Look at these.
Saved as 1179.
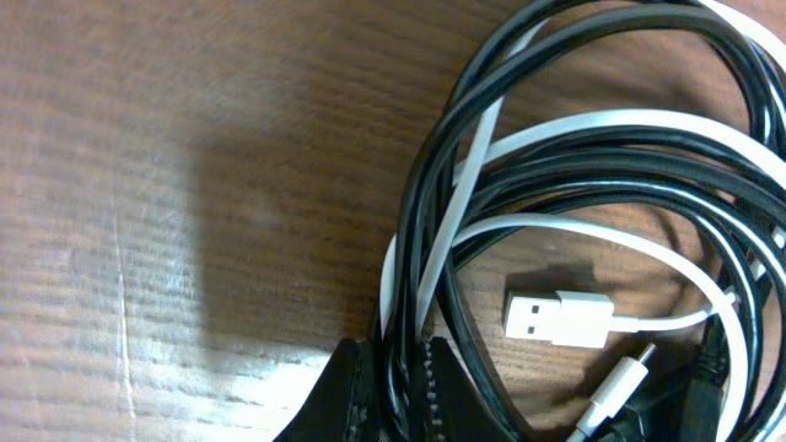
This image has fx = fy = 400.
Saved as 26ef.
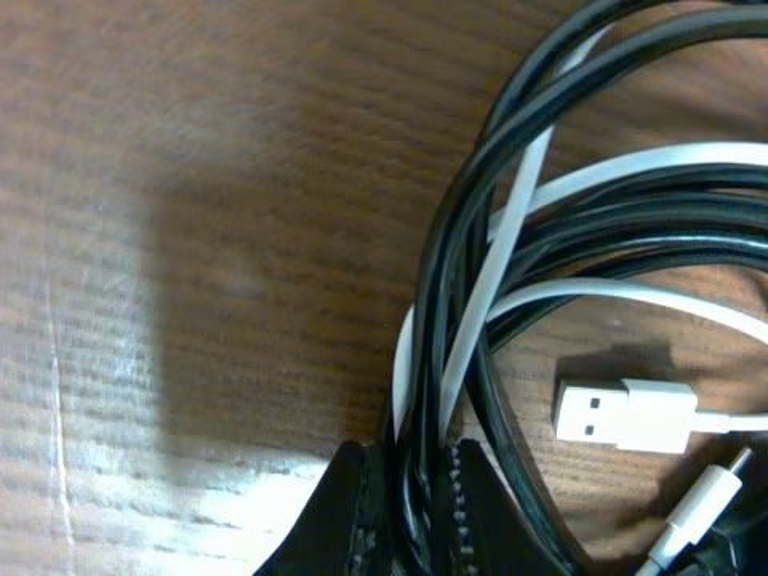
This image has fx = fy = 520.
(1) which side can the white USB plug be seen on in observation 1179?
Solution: Right.
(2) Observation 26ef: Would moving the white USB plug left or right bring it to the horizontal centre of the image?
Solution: Left.
